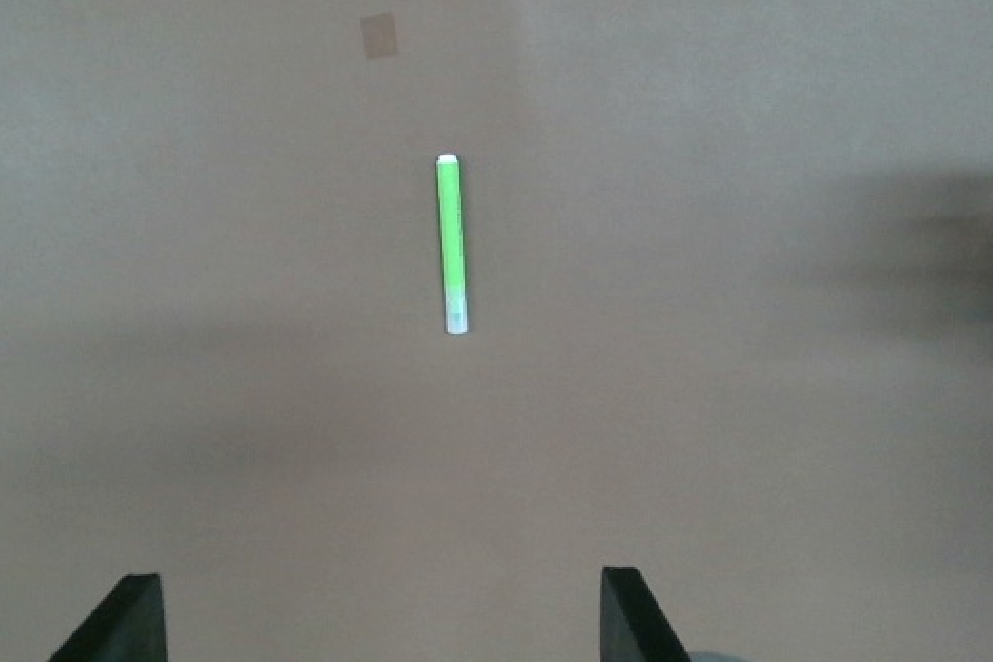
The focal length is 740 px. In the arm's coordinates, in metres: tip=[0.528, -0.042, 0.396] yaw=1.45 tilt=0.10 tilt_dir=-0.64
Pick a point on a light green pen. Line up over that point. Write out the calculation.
Light green pen: at (446, 166)
Going straight down, the gripper lands at: (445, 292)
Gap right in the picture ≈ 0.003 m
Gap up in the picture ≈ 0.093 m
Picture right, in the arm's axes = (cos(yaw), sin(yaw)) = (cos(1.45), sin(1.45)) = (0.121, 0.993)
Picture up, in the arm's axes = (-sin(yaw), cos(yaw)) = (-0.993, 0.121)
Move = gap right × picture right + gap up × picture up = 0.003 × (0.121, 0.993) + 0.093 × (-0.993, 0.121) = (-0.092, 0.014) m
Target = tip + move = (0.528, -0.042) + (-0.092, 0.014) = (0.436, -0.028) m
Distance to move = √((-0.092)² + 0.014²) = 0.093 m
Lined up to begin with (within 0.02 m)? 0.093 ≥ 0.02, so no
